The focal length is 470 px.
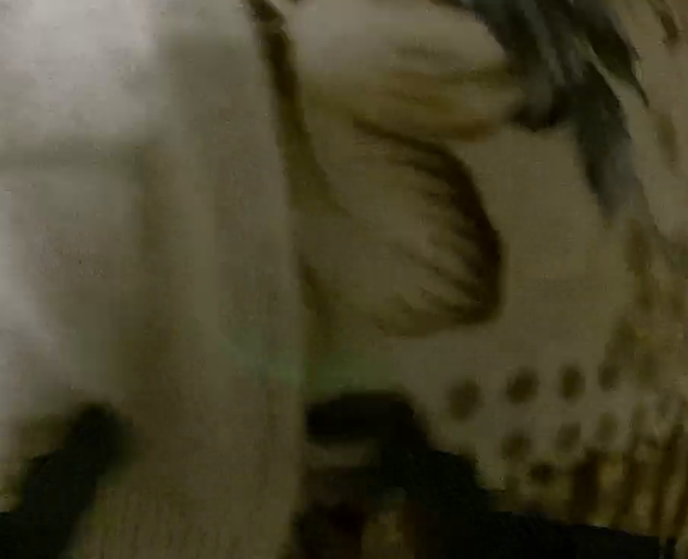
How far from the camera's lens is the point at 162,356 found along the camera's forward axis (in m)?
0.12

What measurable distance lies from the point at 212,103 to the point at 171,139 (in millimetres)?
18

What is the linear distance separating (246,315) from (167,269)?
0.03m

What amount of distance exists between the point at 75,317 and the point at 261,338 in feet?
0.18

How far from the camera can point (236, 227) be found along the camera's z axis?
132mm

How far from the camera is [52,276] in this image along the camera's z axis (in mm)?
111

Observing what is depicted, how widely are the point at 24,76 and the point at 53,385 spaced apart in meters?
0.10

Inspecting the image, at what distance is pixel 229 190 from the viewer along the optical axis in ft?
0.43

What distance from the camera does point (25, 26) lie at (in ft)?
0.35

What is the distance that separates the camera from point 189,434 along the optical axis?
0.12 m

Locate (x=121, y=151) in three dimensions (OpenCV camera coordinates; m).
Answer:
(-0.063, -0.038, 0.120)

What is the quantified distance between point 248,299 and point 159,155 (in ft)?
0.16

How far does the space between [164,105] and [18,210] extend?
0.05 metres

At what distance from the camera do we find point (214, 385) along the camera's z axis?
0.13m

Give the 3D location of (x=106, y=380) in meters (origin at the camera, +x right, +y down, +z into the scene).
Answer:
(-0.065, 0.029, 0.117)

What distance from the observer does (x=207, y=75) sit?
0.428 ft

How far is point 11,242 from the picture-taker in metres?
0.11

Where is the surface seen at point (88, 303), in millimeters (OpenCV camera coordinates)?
(-70, 7, 116)
